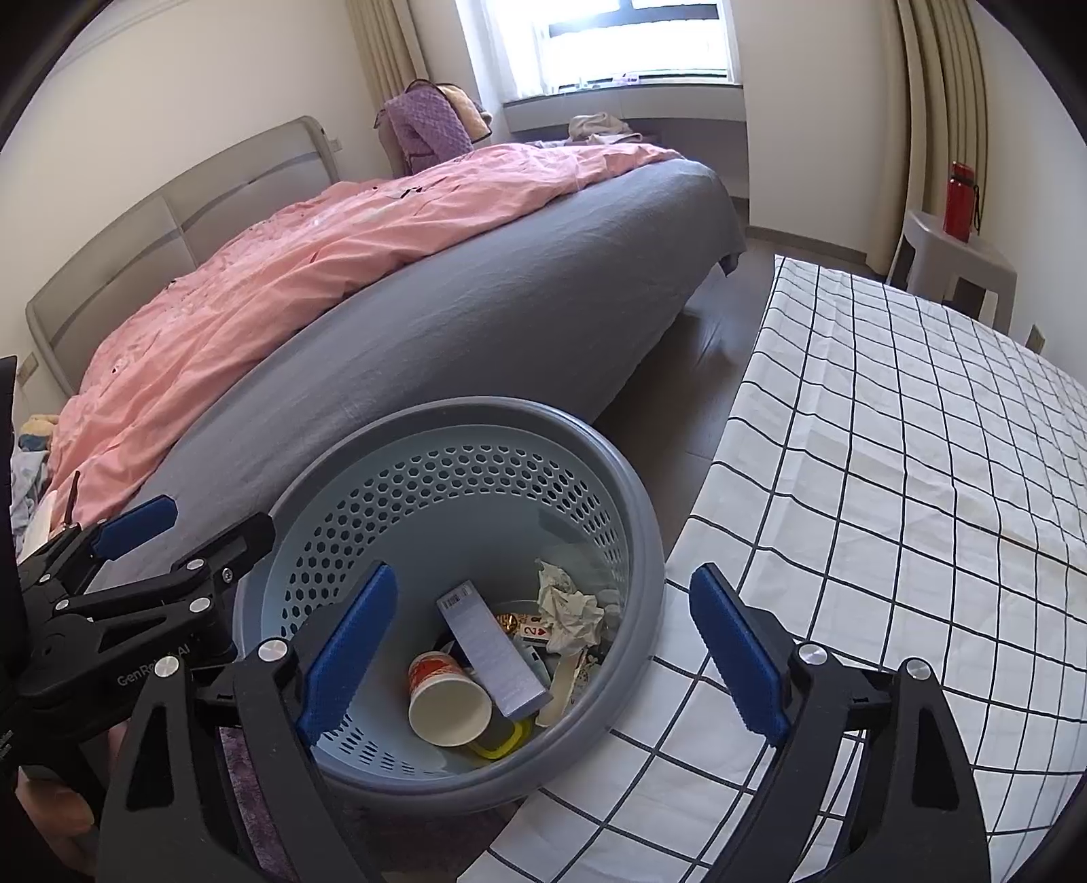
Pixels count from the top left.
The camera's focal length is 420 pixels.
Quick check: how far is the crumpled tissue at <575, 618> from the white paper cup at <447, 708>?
0.142 meters.
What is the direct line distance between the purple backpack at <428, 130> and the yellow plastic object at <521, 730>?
1.973 meters.
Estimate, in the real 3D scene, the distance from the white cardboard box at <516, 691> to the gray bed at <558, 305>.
0.426 meters.
